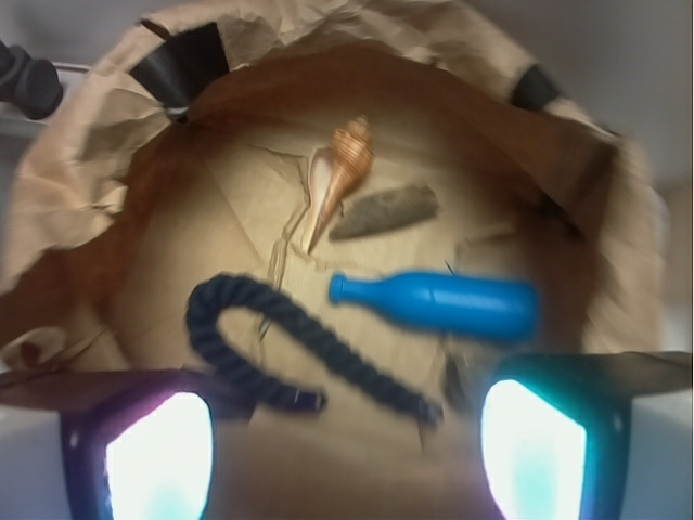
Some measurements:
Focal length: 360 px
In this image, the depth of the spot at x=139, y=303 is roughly 213 millimetres.
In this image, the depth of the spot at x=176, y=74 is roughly 138 millimetres.
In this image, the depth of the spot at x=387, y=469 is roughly 199 millimetres.
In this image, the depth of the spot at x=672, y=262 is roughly 217 millimetres.
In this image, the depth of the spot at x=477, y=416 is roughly 200 millimetres.
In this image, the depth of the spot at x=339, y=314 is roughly 217 millimetres.
